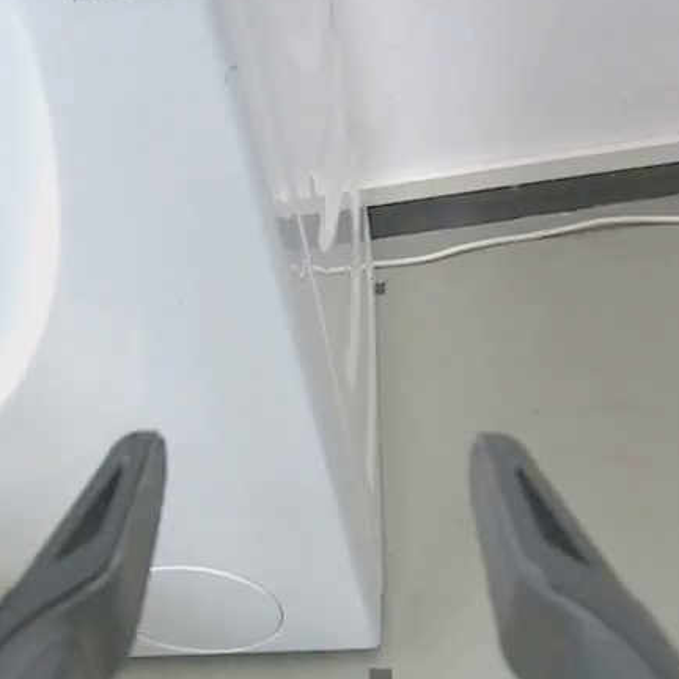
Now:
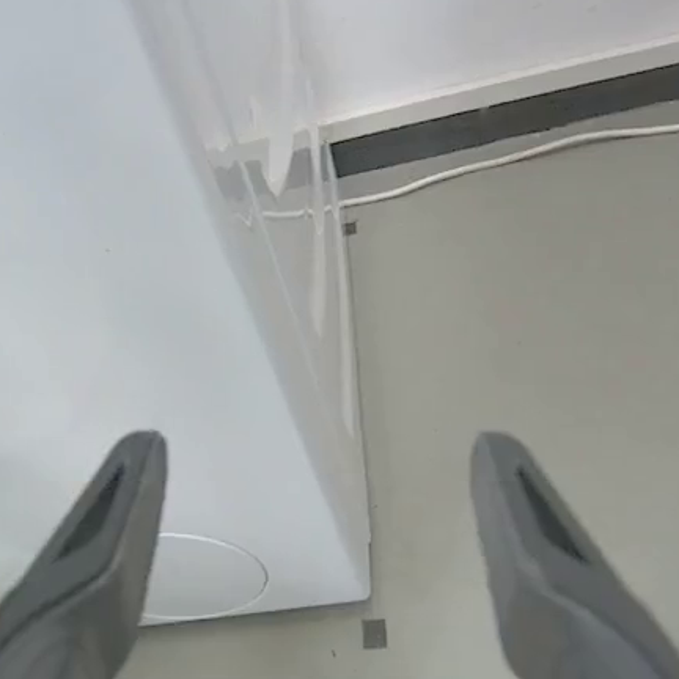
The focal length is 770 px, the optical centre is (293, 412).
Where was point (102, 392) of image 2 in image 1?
[155, 429]
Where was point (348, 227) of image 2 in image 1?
[378, 287]
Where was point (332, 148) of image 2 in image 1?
[369, 211]
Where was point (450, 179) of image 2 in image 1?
[479, 250]
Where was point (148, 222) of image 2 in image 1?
[220, 282]
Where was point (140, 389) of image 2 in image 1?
[190, 429]
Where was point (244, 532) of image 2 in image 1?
[267, 571]
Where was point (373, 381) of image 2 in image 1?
[393, 436]
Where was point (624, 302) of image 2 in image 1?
[640, 381]
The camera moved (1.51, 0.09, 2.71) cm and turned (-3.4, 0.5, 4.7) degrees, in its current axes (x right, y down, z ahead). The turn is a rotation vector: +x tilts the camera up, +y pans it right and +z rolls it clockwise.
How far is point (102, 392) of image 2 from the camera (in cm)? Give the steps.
In image 1: (155, 429)
Lens distortion: small
With the camera's turn undone = (155, 429) rotated by (3.4, -0.5, -4.7) degrees = (148, 395)
Shift in x = 148 - 102 = 46 px
Pixels from centre = 148 - 293 = -145 px
Depth = (focal length · move right - pixels from centre · move ahead) / shift = (770 · 1.51 - (-145) · 2.71) / 46 = (1162.7 - (-392.95)) / 46 = 1555.65 / 46 = 33.8 cm
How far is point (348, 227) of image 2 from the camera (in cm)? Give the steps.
In image 1: (378, 287)
Lens distortion: small
With the camera's turn undone = (378, 287) rotated by (3.4, -0.5, -4.7) degrees = (360, 233)
Shift in x = 360 - 348 = 12 px
Pixels from centre = 360 - 293 = 67 px
Depth = (focal length · move right - pixels from centre · move ahead) / shift = (770 · 1.51 - 67 · 2.71) / 12 = (1162.7 - 181.57) / 12 = 981.13 / 12 = 81.8 cm
